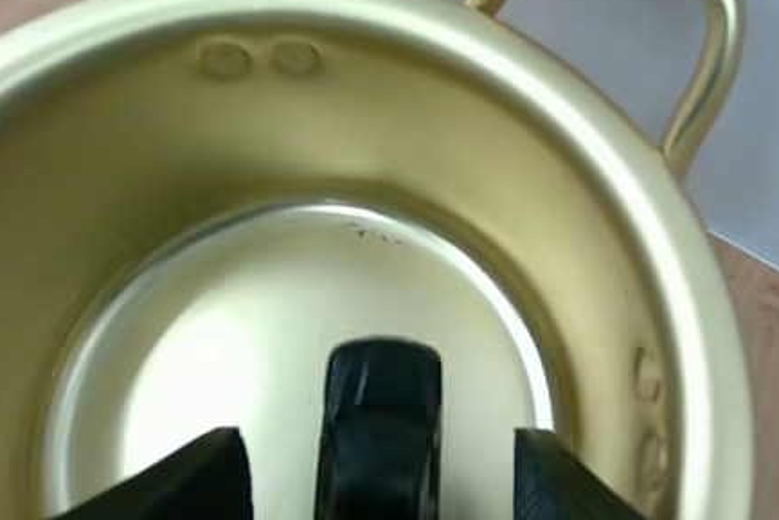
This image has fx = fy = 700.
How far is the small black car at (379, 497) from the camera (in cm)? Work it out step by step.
Real size ≈ 2.4 cm
Opposite edges: (317, 494), (438, 500)
Apparent size = √((438 − 317)² + (500 − 494)²) = 121 px
Distance from the camera = focal length × real size / apparent size = 700 × 2.4 / 121 = 13.9 cm
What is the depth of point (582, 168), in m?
0.12
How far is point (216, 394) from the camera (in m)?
0.17
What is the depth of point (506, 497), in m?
0.17
